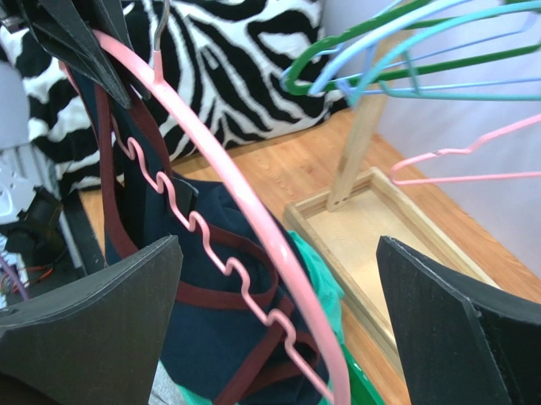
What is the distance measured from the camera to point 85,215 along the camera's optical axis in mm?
713

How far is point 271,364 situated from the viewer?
36.4 cm

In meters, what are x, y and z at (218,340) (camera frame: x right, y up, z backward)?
(-0.047, -0.127, -0.334)

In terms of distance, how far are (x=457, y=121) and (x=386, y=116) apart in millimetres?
197

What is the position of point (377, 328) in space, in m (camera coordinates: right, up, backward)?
(0.172, -0.202, -0.578)

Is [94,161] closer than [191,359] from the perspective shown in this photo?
No

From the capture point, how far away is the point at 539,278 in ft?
2.302

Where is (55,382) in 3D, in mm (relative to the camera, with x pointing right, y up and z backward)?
(-40, -34, -69)

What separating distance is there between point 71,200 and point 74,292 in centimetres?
73.3

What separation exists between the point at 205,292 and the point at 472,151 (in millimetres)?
645

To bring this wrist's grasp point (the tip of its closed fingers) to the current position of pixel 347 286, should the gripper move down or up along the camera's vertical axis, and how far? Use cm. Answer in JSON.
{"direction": "down", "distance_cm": 12.4}

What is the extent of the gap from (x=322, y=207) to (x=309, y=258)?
22.6 cm

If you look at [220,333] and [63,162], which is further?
[63,162]

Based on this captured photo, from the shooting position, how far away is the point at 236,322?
34.2 cm

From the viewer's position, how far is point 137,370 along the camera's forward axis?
10.4 cm

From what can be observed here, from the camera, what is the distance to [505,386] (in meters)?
0.064

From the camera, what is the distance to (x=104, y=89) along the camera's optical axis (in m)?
0.268

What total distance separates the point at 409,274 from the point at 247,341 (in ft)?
0.870

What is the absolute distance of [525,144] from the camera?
633mm

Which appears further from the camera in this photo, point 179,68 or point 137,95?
point 179,68

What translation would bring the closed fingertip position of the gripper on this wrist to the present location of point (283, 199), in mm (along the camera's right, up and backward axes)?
(25, 22, -626)

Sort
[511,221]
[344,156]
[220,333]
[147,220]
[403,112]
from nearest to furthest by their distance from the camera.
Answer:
[147,220] < [220,333] < [344,156] < [511,221] < [403,112]

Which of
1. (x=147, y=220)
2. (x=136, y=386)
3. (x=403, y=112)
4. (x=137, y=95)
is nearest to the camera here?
(x=136, y=386)

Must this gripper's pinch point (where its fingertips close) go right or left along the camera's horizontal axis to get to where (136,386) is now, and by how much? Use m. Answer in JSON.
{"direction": "left", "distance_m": 0.042}

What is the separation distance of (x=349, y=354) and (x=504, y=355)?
514 millimetres

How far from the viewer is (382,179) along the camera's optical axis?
30.43 inches

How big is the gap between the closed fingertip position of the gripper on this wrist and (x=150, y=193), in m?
0.179
